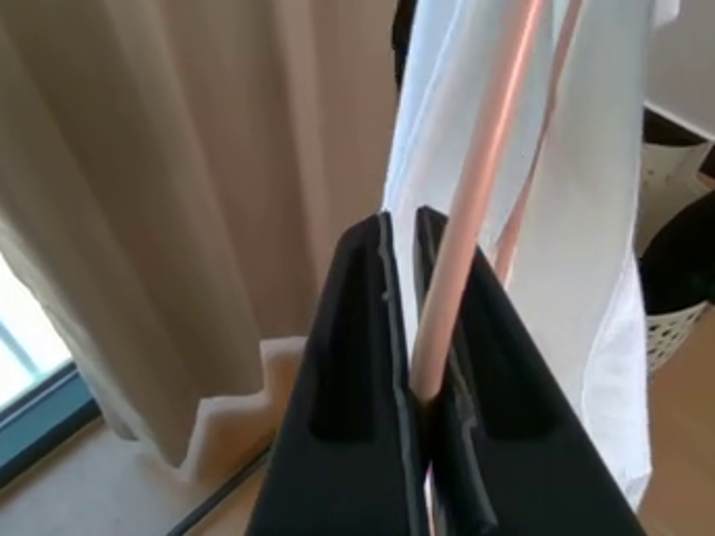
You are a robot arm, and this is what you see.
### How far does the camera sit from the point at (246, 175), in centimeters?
96.2 cm or so.

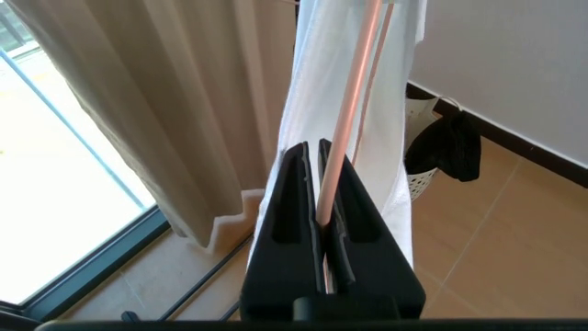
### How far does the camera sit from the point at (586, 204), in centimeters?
121.5 cm or so.

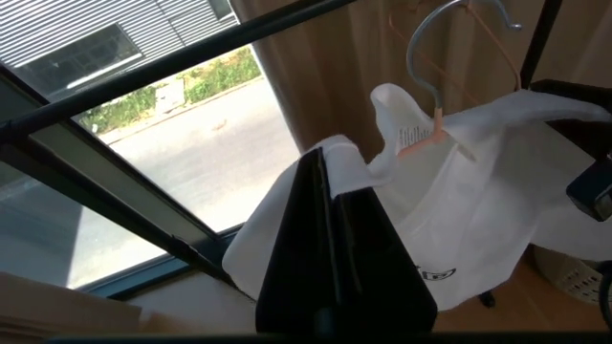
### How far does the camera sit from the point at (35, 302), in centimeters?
62.2 cm or so.

